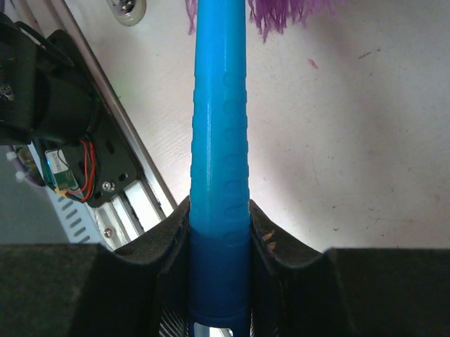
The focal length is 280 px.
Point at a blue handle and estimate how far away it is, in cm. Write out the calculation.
Position in the image: (219, 215)
Endpoints: (191, 167), (248, 168)
Apparent span = √((248 - 191)² + (168 - 167)²) = 57 px
Actual span ≈ 2.0 cm
Distance from the camera = focal length × actual span / apparent span = 280 × 2.0 / 57 = 9.8 cm
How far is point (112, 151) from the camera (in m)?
0.286
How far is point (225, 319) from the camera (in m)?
0.093
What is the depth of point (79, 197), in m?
0.293
